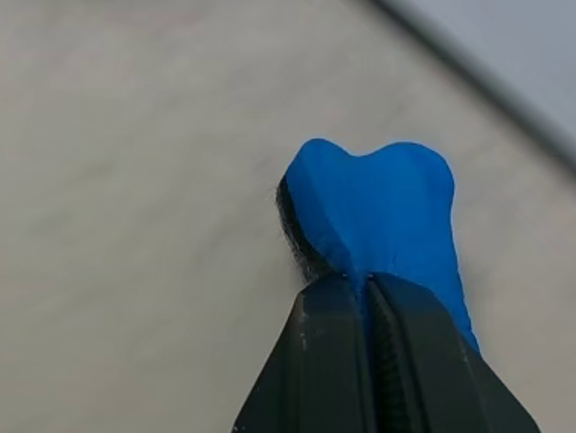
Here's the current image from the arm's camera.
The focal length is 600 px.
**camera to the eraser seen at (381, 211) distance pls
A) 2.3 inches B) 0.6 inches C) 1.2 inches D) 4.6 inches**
D

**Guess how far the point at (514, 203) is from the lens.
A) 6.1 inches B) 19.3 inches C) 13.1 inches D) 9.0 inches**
A

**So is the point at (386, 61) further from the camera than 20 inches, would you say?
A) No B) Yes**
A

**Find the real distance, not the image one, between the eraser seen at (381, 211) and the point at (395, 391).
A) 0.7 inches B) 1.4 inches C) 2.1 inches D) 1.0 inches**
C

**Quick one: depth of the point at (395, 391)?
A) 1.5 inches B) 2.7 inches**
B

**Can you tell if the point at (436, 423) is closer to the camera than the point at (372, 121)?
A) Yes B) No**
A

